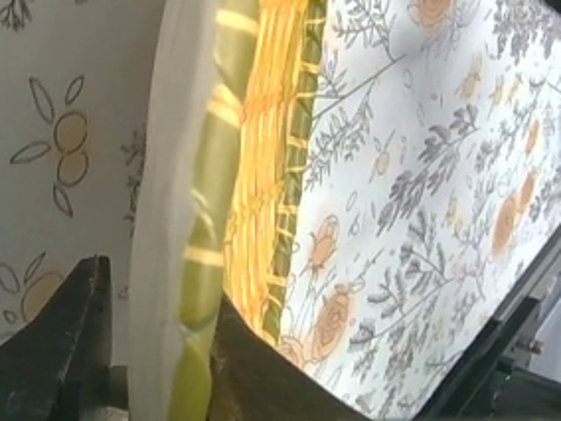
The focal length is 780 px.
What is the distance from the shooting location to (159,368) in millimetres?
86

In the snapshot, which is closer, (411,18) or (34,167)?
(34,167)

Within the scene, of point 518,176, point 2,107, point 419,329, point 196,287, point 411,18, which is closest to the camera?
point 196,287

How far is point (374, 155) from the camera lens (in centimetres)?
29.8

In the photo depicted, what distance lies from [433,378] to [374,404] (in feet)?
0.268

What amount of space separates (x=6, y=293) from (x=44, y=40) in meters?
0.052

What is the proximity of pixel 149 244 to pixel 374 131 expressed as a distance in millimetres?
215

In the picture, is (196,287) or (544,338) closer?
(196,287)

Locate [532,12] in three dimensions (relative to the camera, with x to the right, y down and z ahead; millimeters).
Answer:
(131, -105, 432)

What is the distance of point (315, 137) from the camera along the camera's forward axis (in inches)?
10.03

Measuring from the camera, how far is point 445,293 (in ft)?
1.383

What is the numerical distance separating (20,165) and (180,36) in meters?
0.077

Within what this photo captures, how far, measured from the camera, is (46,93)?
0.493ft

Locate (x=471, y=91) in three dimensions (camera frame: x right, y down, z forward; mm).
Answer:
(87, -55, 377)

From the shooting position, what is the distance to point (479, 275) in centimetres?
47.1

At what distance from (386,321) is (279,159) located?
17.4 centimetres

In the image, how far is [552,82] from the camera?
50.6 cm

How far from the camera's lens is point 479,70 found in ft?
1.245

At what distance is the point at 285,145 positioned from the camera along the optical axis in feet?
0.661

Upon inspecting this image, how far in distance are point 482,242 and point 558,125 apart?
13.5cm

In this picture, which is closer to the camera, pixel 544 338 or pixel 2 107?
pixel 2 107

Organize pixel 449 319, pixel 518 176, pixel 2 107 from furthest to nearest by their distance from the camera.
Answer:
1. pixel 518 176
2. pixel 449 319
3. pixel 2 107

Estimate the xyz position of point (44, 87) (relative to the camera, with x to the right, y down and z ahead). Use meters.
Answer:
(-0.047, -0.024, 0.149)
